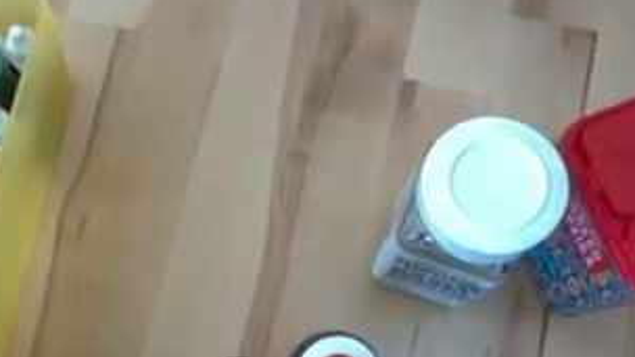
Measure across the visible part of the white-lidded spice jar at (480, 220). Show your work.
True size: about 4.0 cm
Endpoints: (413, 179), (527, 249)
Apparent size = sqrt((527 - 413)^2 + (249 - 179)^2) = 134 px
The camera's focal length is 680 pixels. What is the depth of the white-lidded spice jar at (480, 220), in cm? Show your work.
Distance from the camera = focal length * true size / apparent size = 680 * 4.0 / 134 = 20.3 cm
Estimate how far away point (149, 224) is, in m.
0.327
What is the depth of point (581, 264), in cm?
26.0
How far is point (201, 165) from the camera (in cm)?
33.1
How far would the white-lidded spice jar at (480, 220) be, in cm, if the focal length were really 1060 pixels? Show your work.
Distance from the camera = focal length * true size / apparent size = 1060 * 4.0 / 134 = 31.6 cm
